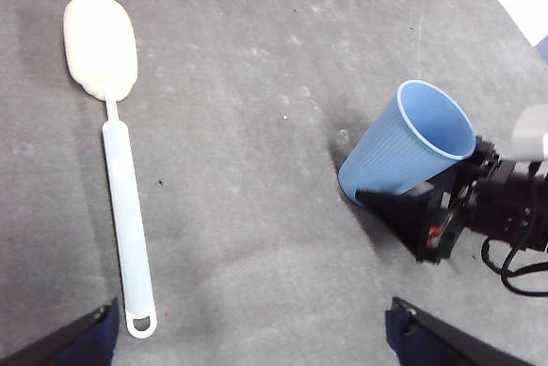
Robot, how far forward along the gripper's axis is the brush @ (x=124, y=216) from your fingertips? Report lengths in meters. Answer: 0.167 metres.
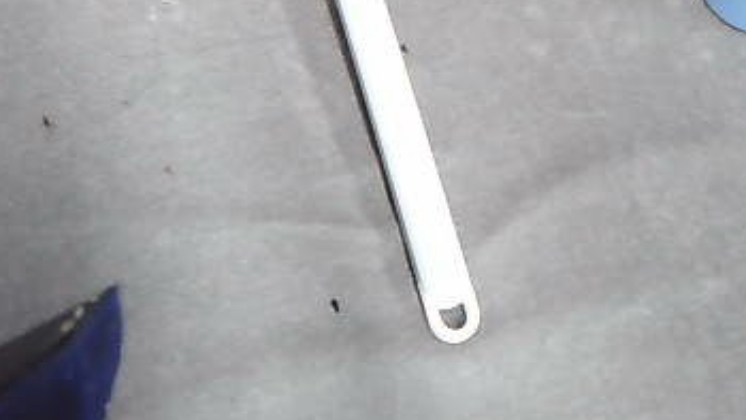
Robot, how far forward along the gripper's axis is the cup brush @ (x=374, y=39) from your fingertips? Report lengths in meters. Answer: 0.261 metres.
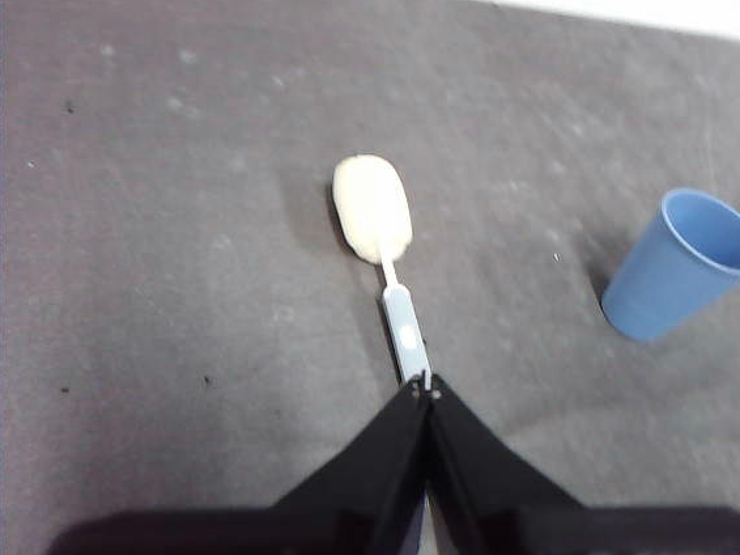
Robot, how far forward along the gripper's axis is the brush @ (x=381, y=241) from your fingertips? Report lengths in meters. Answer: 0.292 metres.
